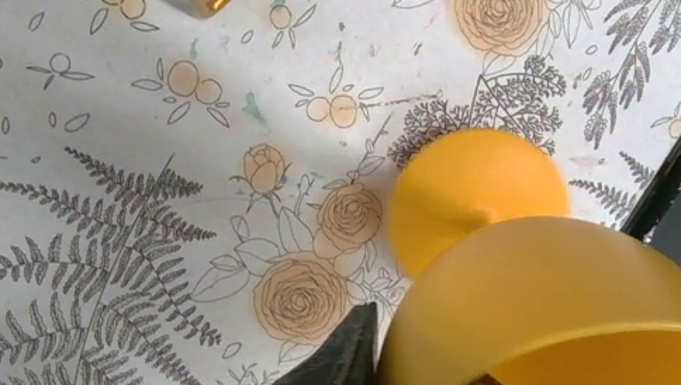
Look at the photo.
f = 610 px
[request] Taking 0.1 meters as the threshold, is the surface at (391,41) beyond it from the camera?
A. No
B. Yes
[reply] B. Yes
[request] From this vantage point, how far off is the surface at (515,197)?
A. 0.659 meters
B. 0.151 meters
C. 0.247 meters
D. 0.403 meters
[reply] C. 0.247 meters
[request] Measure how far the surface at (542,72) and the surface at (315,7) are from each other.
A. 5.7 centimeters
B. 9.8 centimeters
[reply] B. 9.8 centimeters
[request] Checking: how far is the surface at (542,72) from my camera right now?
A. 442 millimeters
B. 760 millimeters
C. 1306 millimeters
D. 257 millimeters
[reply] D. 257 millimeters
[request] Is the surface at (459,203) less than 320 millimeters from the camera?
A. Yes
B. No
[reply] A. Yes
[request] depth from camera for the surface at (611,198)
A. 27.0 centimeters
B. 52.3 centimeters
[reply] A. 27.0 centimeters
